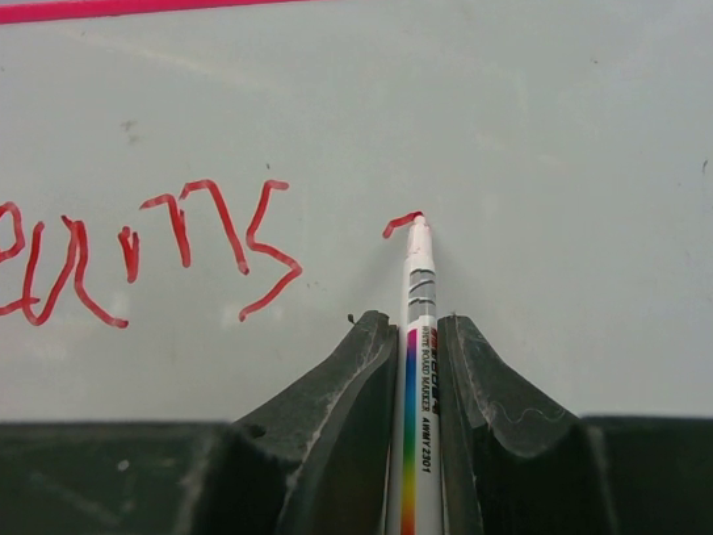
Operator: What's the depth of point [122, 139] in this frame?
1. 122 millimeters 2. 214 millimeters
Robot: 2. 214 millimeters
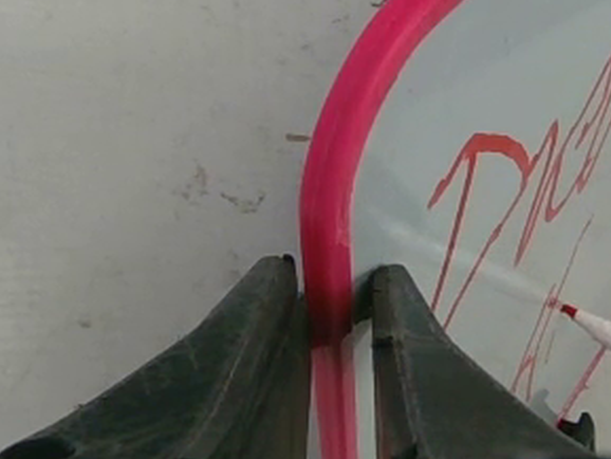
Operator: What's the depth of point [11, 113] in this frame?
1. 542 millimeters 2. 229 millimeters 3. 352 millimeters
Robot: 3. 352 millimeters
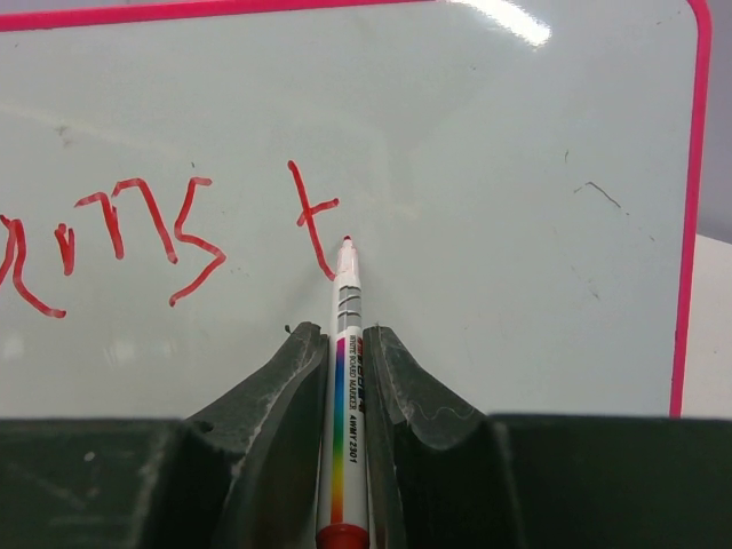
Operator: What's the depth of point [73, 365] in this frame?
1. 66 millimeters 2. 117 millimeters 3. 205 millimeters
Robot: 3. 205 millimeters
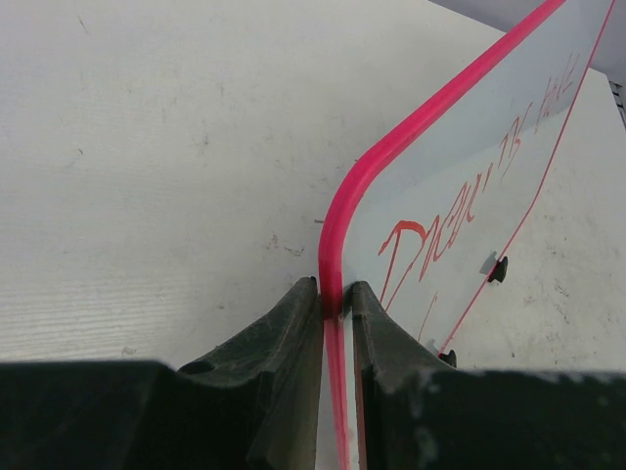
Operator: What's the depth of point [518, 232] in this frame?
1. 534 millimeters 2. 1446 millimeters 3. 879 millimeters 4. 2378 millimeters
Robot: 1. 534 millimeters
